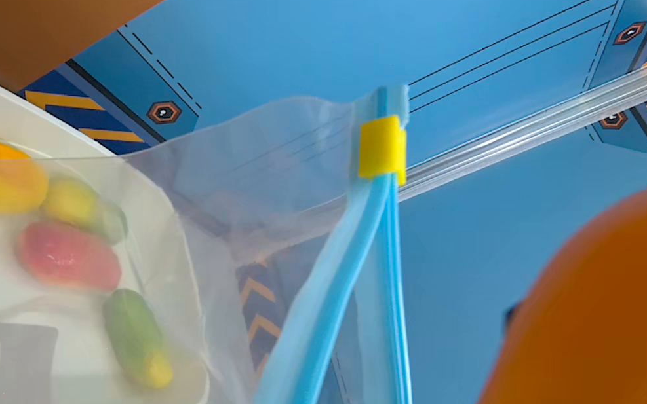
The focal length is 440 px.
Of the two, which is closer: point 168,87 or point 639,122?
point 168,87

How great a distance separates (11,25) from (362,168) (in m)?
0.491

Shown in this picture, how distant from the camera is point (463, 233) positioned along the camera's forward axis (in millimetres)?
909

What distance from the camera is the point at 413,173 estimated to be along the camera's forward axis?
3.090 feet

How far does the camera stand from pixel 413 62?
26.70 inches

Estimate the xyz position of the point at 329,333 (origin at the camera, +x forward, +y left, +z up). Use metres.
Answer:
(0.075, -0.001, -0.022)

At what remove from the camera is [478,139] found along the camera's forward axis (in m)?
0.919

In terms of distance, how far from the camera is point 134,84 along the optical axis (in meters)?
0.548

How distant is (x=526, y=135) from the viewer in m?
0.908

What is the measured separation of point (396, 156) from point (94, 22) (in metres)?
0.470

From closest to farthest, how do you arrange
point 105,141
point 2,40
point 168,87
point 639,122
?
point 2,40, point 168,87, point 105,141, point 639,122

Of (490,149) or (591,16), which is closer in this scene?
(591,16)

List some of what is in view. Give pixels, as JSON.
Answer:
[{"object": "yellow slider", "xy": [381, 147]}]

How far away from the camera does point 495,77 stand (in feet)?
2.526

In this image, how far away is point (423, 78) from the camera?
2.347 feet

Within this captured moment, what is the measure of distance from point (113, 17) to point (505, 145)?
73.5 cm

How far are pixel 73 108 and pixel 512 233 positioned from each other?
77.7 cm

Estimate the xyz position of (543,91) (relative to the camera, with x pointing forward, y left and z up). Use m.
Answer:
(0.849, -0.385, 0.179)
